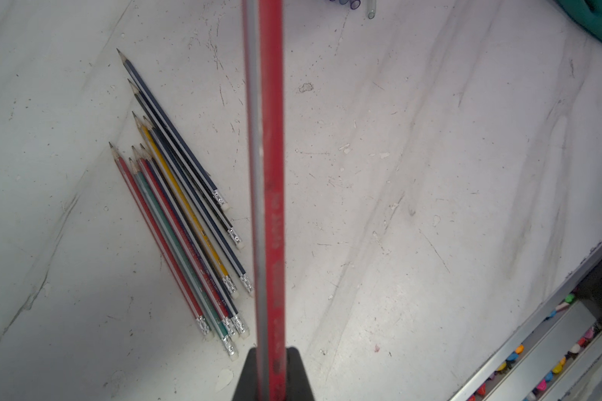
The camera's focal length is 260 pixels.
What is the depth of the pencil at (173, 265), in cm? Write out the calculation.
Actual span ≈ 18.6 cm
Edge pixels: (111, 144), (209, 336)
Span in pixels = √((209 - 111)² + (336 - 144)²) = 216 px
Depth = focal length × actual span / span in pixels = 260 × 18.6 / 216 = 22.4 cm
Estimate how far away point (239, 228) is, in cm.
23.0
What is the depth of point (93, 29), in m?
0.258
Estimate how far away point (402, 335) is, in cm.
22.0
